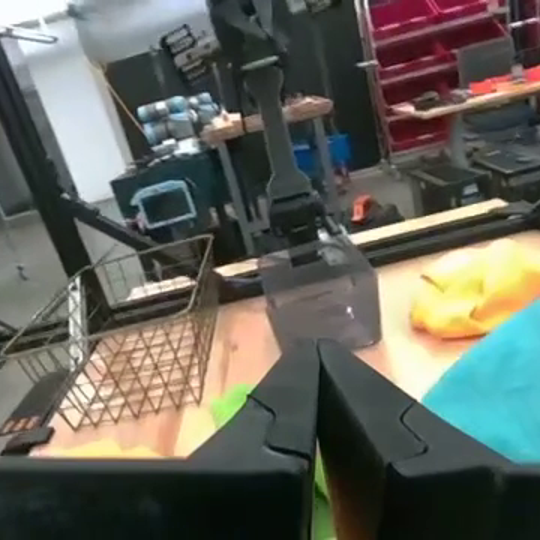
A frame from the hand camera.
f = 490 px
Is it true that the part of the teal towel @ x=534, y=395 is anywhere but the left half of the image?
yes
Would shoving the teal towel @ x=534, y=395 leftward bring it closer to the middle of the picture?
yes
